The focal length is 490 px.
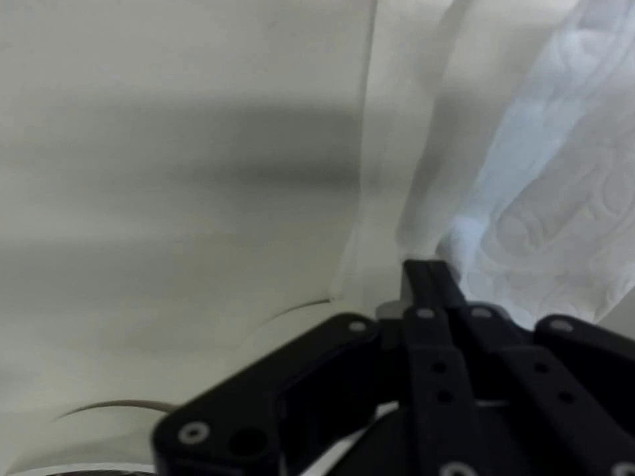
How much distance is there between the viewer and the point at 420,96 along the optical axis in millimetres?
186

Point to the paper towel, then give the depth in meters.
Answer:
[609,184], 0.199 meters

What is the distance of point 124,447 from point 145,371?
0.041m

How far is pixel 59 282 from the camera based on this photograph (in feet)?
0.767

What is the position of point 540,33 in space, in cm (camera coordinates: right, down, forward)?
(8.0, -7.3, 17.1)

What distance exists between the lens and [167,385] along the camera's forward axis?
0.975 ft

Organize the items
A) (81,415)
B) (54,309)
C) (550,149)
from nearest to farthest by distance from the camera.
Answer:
(550,149) → (54,309) → (81,415)

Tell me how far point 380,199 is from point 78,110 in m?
0.123

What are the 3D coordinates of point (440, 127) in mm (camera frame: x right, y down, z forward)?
(49, -44, 192)

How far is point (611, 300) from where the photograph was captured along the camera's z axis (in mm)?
238

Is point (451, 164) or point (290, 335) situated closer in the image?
point (451, 164)

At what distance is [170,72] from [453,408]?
0.484 ft

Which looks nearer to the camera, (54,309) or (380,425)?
(380,425)

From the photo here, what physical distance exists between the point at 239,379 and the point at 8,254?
17.1 centimetres

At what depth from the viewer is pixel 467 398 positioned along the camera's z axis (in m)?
0.087

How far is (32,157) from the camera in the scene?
7.51 inches

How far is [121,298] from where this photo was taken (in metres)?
0.245

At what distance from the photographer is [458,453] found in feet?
0.235
